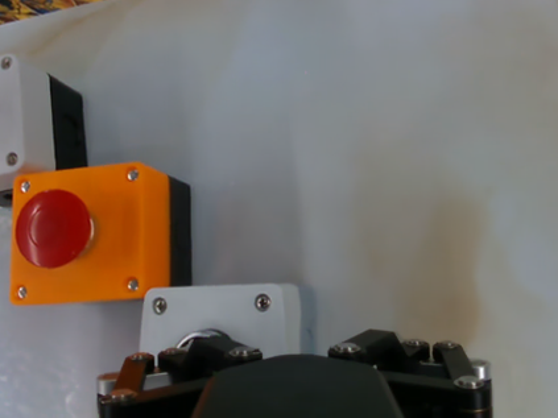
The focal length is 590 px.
Looking at the orange box at (102, 218), how wide is it? Reply in plain English.
Answer: The true width of the orange box at (102, 218) is 0.100 meters.
Can you estimate how wide the red button at (54, 222) actually is? Reply in plain English.
Answer: From the image, the width of the red button at (54, 222) is estimated at 0.040 meters.
What depth does the camera see the red button at (54, 222) at? Reply in plain English.
Answer: The distance from the camera to the red button at (54, 222) comes out to 0.301 meters.
From this vantage point, how far off is the orange box at (102, 218)? Reply in plain English.
Answer: The distance from the camera to the orange box at (102, 218) comes out to 0.317 meters.
